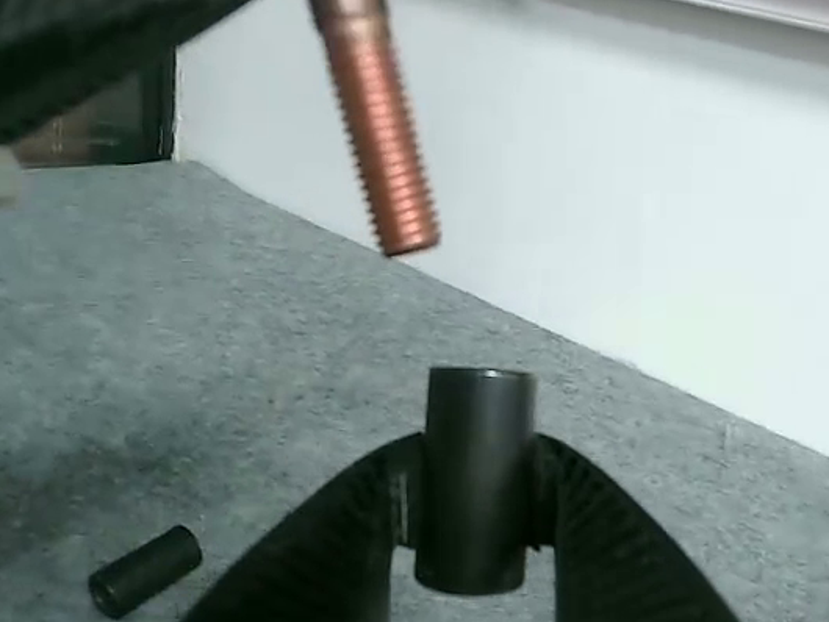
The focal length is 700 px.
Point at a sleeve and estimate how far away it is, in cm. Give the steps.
Pixel: (480, 430)
Edge pixels: (460, 595), (485, 368)
Size in the image = √((485 − 460)² + (595 − 368)²) = 228 px
True size ≈ 3.4 cm
Distance = focal length × true size / size in the image = 700 × 3.4 / 228 = 10.4 cm
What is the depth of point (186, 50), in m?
0.659
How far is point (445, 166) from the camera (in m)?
0.541
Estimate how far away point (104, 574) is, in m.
0.241
